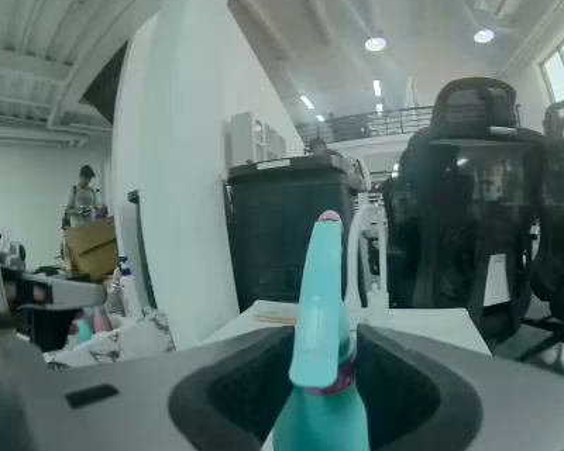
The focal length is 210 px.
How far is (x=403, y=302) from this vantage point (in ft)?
2.294

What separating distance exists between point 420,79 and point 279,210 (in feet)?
18.902

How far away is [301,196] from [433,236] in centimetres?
47.6

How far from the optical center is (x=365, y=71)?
4.283 metres

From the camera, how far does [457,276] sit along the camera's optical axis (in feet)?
1.587

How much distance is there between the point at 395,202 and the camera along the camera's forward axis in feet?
3.059

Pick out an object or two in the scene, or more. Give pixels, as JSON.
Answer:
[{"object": "bottle", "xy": [322, 424]}]

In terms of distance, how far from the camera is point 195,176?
2.357ft

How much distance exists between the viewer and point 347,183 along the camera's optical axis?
79.8cm

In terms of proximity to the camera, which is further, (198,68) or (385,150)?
(385,150)

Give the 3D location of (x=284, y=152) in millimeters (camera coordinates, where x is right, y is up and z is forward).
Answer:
(9, 929, 2671)

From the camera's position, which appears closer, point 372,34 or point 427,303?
point 427,303

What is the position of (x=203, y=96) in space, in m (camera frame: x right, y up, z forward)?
(-0.309, 0.476, 0.732)

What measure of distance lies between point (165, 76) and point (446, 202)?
0.963 m

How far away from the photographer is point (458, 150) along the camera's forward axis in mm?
406

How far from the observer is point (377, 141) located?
4.918m

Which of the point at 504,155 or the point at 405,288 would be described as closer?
the point at 504,155

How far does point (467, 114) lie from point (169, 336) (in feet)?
3.903
